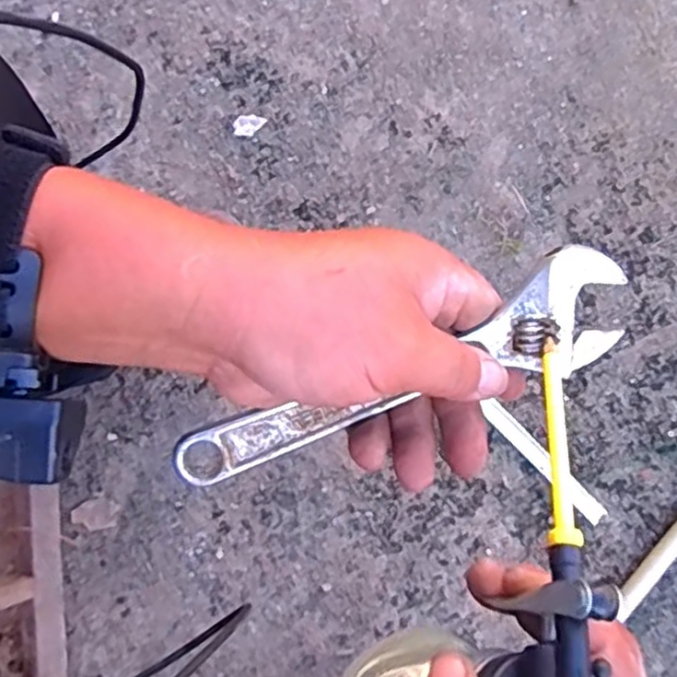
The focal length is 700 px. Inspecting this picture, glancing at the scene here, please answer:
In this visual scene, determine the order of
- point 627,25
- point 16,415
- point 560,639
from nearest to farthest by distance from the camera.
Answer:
point 560,639 → point 16,415 → point 627,25

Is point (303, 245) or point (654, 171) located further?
point (654, 171)

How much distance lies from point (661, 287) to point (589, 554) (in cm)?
28.6

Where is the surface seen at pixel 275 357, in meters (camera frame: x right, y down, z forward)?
(-0.020, 0.006, 0.242)

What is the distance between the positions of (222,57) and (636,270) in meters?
0.498

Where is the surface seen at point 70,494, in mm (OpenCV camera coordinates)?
(-263, 151, 751)

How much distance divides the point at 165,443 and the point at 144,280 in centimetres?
53.9

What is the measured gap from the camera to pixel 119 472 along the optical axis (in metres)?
0.750

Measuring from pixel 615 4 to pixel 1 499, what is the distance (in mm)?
823

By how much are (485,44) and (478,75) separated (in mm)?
36

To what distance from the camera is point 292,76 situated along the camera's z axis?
0.735 metres

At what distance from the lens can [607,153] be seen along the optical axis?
0.713m

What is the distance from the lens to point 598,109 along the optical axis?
0.712 meters

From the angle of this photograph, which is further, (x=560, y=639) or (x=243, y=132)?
(x=243, y=132)

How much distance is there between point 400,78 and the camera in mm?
727

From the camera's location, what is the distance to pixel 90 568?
2.467ft

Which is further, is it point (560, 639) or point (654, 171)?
point (654, 171)

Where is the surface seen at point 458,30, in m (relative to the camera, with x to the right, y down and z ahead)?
(0.129, -0.333, 0.718)

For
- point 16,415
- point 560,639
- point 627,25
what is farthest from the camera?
point 627,25

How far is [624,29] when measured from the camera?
705 mm

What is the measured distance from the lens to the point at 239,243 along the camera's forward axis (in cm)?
24.8

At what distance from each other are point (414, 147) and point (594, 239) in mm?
217

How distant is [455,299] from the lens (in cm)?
27.5
